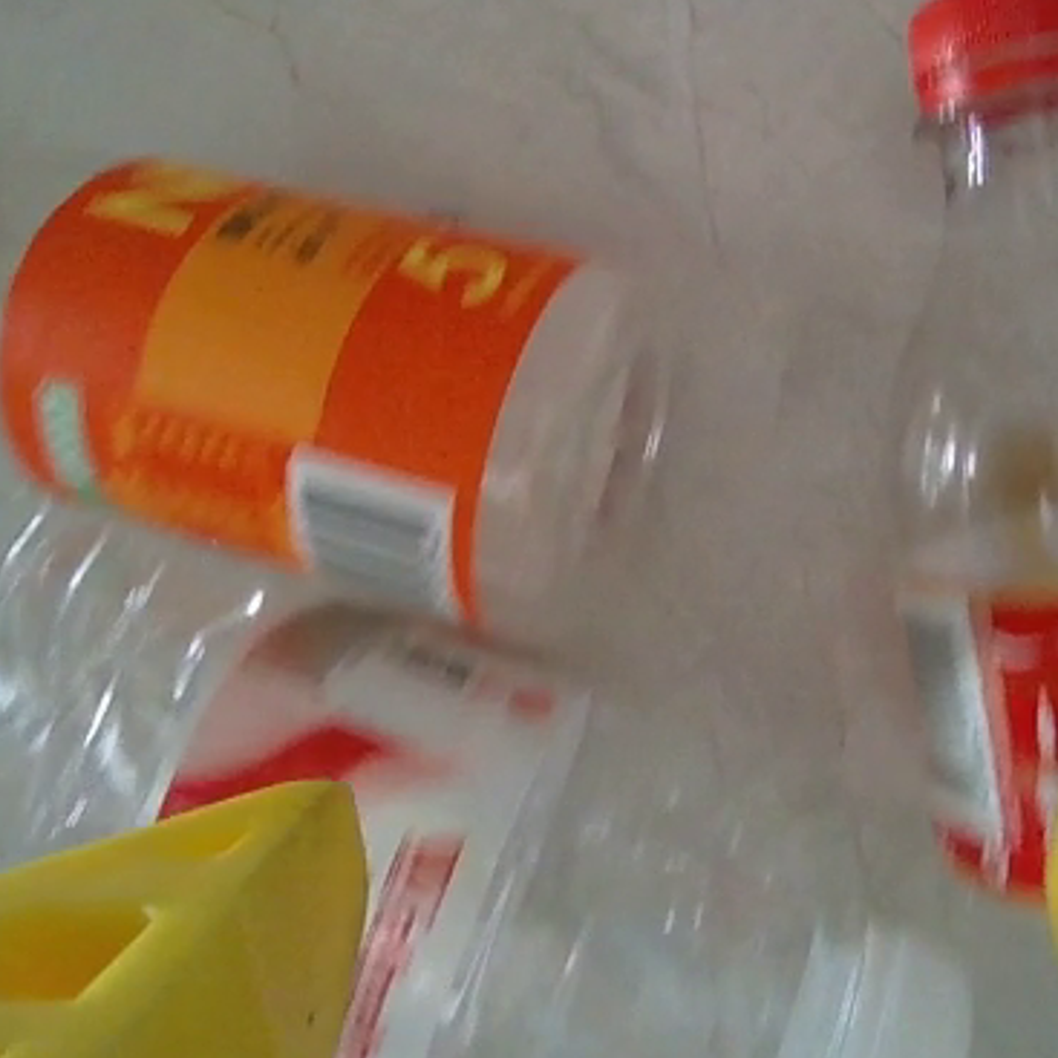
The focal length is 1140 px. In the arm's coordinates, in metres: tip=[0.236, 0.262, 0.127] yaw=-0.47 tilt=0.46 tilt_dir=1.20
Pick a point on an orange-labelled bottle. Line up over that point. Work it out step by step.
Orange-labelled bottle: at (312, 379)
Where the gripper would land: (733, 606)
Gap right in the image ≈ -0.053 m
Gap up in the image ≈ 0.040 m
Image right, in the arm's axes = (cos(yaw), sin(yaw)) = (cos(-0.47), sin(-0.47)) = (0.892, -0.453)
Image up, in the arm's axes = (-sin(yaw), cos(yaw)) = (0.453, 0.892)
Move = gap right · image right + gap up · image up = -0.053 · (0.892, -0.453) + 0.040 · (0.453, 0.892) = (-0.029, 0.060) m
Target = tip + move = (0.236, 0.262) + (-0.029, 0.060) = (0.207, 0.322) m
Distance to move = √((-0.029)² + 0.060²) = 0.067 m
Lined up before moving (within 0.02 m)? 0.067 ≥ 0.02, so no
